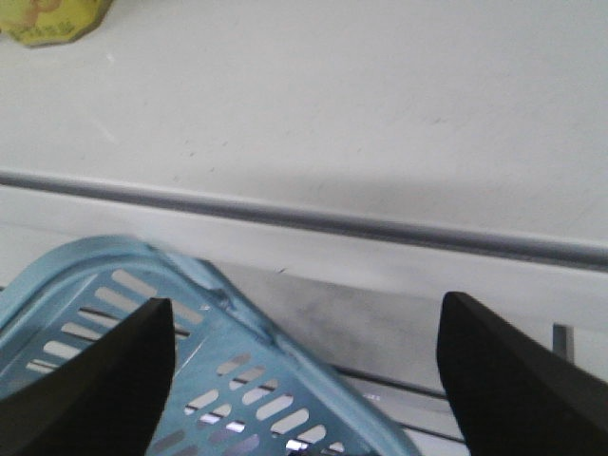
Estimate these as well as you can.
- lens-to-surface at (193, 117) distance: 221 millimetres
- the surface at (480, 112) → the surface at (384, 211) length: 57 millimetres
- distance from the surface at (31, 305) to the surface at (443, 208): 158 millimetres
- camera depth of the surface at (433, 75): 199 millimetres
- camera-to-surface at (480, 112) distance: 186 millimetres
- the surface at (215, 182) depth estimate: 197 millimetres
